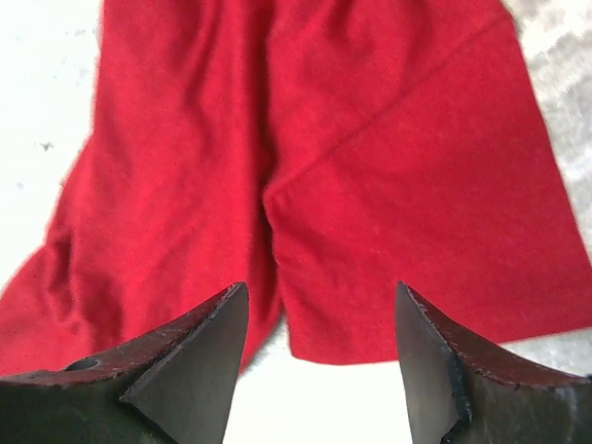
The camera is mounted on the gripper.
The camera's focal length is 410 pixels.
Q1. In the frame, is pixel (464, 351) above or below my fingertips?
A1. Pixel (464, 351) appears below the fingertips in the frame.

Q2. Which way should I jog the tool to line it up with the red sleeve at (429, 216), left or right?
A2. Hmm, right.

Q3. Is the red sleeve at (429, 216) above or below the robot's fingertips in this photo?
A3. The red sleeve at (429, 216) appears above the robot's fingertips in the photo.

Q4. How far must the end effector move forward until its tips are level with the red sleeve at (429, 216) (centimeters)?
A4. Approx. 9.3 centimeters.

